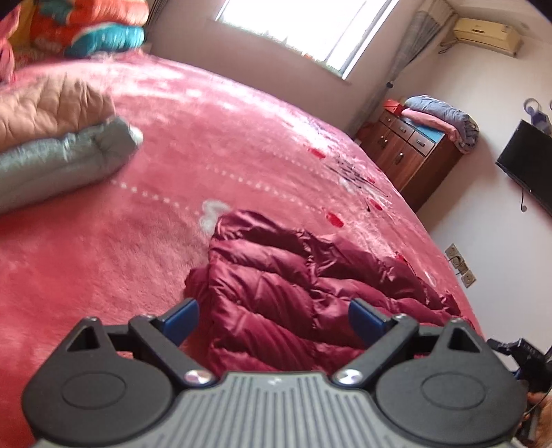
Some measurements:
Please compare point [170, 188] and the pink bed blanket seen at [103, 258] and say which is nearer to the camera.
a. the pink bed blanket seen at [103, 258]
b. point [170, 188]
a.
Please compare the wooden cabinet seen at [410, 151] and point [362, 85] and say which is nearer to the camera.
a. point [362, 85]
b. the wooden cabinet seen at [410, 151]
b.
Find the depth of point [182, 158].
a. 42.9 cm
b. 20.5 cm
a.
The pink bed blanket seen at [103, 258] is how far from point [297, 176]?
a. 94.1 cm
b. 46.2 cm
b.
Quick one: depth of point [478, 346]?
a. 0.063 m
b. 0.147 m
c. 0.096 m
a.
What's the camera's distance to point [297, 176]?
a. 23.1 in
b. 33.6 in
a.
